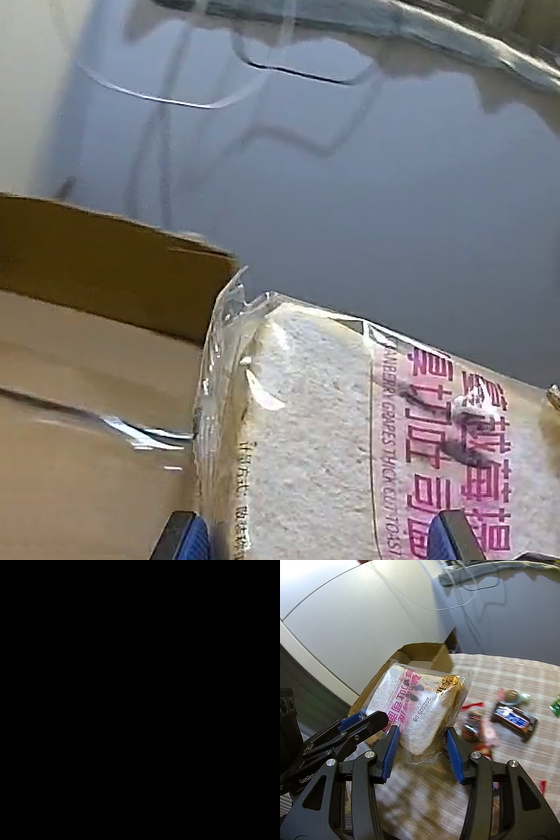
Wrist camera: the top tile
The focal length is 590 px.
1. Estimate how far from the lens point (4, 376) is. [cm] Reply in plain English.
Seen from the camera, point (4, 376) lies at a depth of 26.8 cm.
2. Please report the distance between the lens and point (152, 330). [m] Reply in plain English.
In this image, the depth of point (152, 330) is roughly 0.331 m.
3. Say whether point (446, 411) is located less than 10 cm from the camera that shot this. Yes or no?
No
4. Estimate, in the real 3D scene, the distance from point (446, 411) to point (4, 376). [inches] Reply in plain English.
As the crow flies, point (446, 411) to point (4, 376) is 8.7 in.
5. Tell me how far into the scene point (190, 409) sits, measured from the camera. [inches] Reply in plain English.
Seen from the camera, point (190, 409) lies at a depth of 11.4 in.
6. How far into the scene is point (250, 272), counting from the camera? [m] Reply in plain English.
Point (250, 272) is at a depth of 0.825 m.
